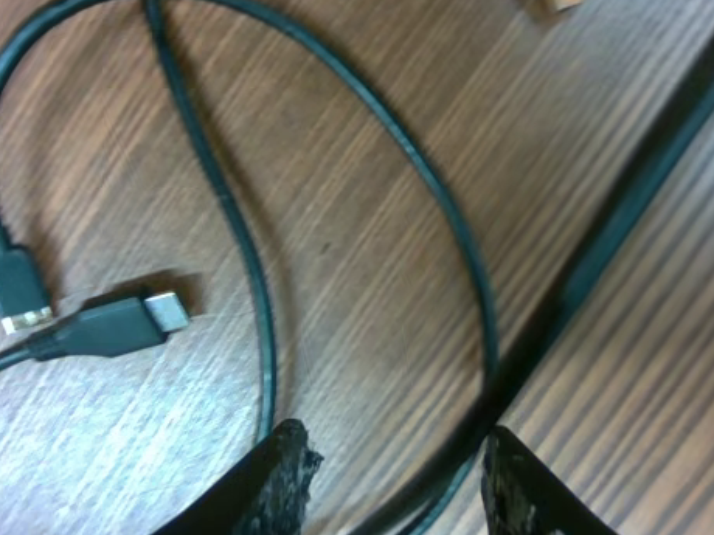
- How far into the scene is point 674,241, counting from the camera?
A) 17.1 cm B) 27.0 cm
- A) 17.1 cm
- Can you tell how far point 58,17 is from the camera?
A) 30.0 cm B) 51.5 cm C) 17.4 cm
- C) 17.4 cm
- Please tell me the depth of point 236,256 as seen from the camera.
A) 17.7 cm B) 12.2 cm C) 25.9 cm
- A) 17.7 cm
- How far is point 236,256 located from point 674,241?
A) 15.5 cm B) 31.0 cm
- A) 15.5 cm
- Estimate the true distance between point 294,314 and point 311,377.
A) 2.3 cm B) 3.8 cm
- A) 2.3 cm
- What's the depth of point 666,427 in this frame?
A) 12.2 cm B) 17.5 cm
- B) 17.5 cm
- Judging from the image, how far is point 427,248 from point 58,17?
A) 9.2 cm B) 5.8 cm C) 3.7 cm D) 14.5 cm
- D) 14.5 cm
